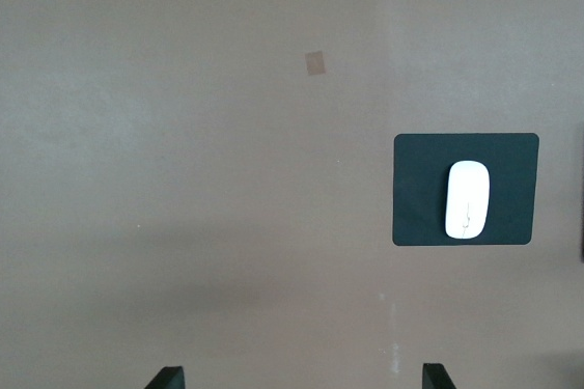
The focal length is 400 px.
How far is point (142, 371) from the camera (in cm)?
63.9
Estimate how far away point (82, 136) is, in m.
0.565
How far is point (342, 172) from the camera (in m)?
0.575
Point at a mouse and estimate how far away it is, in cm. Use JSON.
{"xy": [468, 199], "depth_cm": 57.6}
